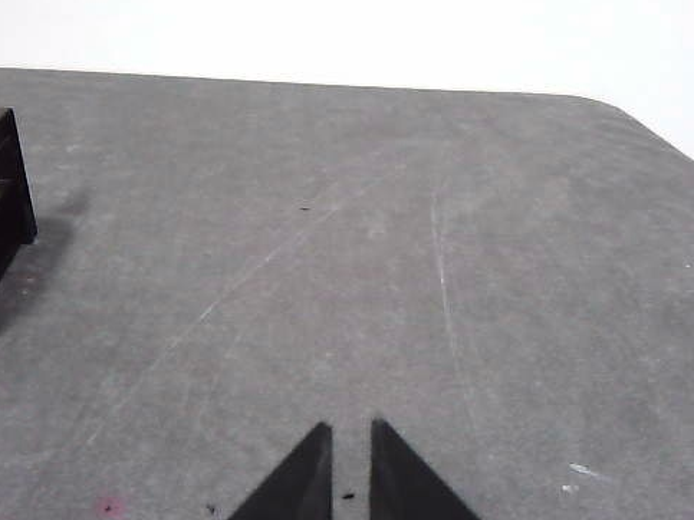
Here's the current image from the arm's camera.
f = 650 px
The distance between the lens and the spot at [312, 230] is 0.43 meters.
The distance from the camera to the spot at [424, 336] comes out to 0.34 meters.
The scene depth at the spot at [181, 424] is 0.27 meters.
The 3D distance between the spot at [424, 336] and the spot at [165, 263] comes to 0.16 meters.
From the viewpoint, the spot at [197, 39] is farther than the spot at [165, 263] by approximately 0.29 meters.
The camera sees the spot at [88, 421] at a depth of 0.27 meters.
